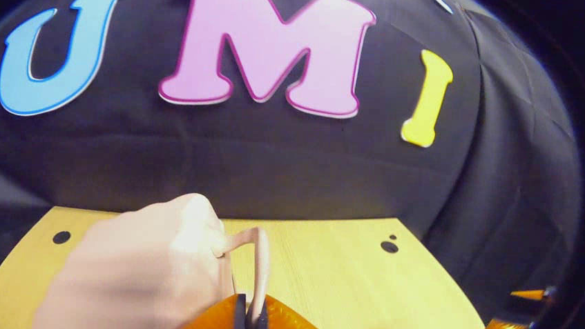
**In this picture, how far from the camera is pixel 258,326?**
The depth is 0.081 metres.

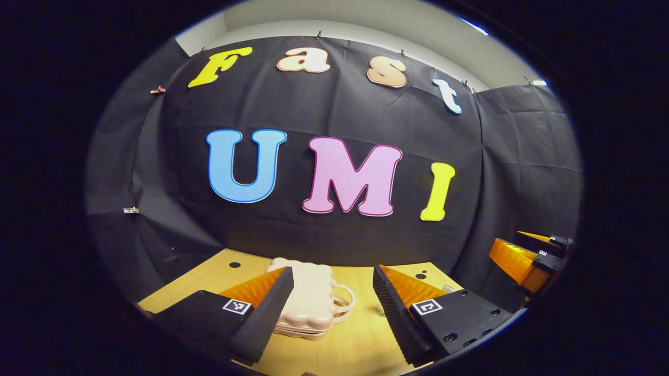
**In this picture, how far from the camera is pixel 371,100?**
The depth is 0.608 metres.

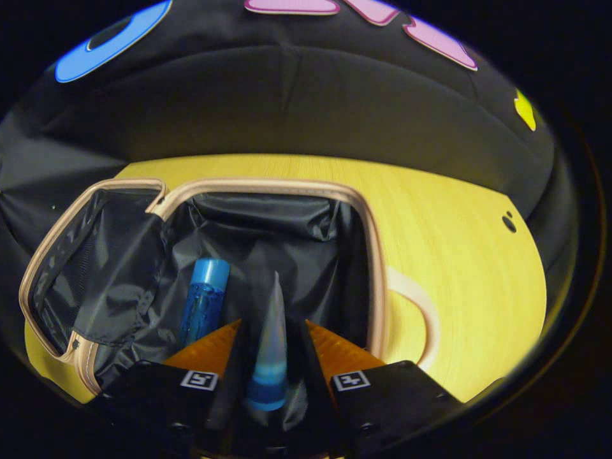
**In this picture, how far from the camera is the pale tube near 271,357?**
The depth is 0.103 metres.

